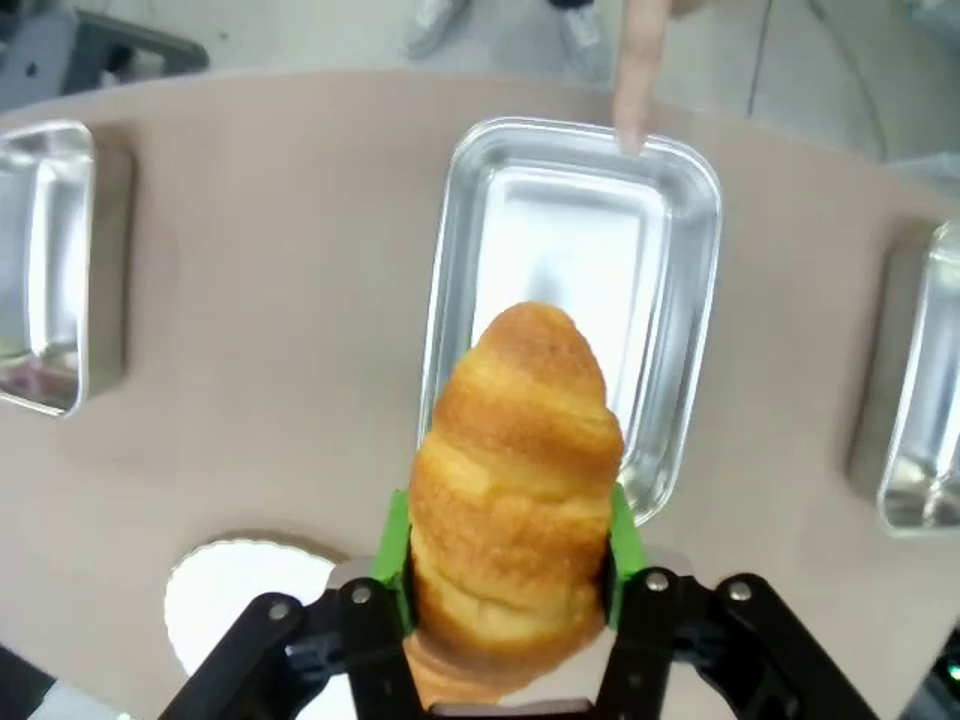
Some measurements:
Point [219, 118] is 0.000 m above the table.
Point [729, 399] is 0.000 m above the table.
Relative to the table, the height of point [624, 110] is 0.067 m.
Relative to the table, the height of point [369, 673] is 0.226 m.
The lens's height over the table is 0.298 m.
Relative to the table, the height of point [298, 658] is 0.217 m.
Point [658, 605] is 0.204 m above the table.
